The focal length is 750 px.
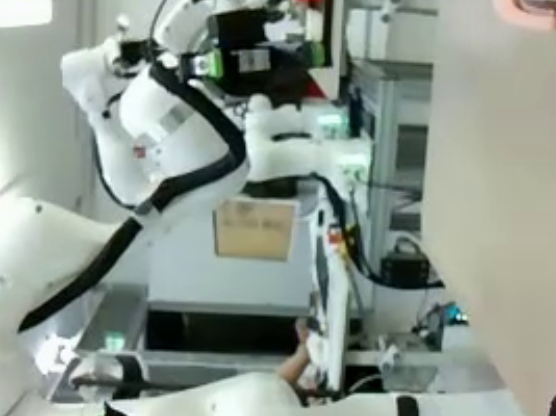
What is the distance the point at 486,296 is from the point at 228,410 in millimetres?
325

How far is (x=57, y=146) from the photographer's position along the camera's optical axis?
15.007 feet

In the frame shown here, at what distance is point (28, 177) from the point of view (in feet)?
13.603

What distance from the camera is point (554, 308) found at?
0.514 m

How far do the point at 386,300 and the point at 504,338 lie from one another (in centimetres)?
177.9

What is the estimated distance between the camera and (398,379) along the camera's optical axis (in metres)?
2.415

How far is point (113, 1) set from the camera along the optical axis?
4.923 metres

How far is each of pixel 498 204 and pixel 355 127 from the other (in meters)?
1.783

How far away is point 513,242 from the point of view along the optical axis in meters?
0.607

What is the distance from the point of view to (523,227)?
0.587 meters

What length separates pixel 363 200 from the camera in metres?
2.266

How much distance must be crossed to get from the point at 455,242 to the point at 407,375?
1.718 m

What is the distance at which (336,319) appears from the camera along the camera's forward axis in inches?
93.27

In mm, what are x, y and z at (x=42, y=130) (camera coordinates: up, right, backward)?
(453, -1386, -4321)

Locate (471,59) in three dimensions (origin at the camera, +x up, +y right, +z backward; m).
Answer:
(0.151, 0.196, -0.747)

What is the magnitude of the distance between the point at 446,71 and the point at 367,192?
4.566ft

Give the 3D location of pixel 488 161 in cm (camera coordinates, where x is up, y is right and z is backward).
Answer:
(4.3, 19.4, -68.2)
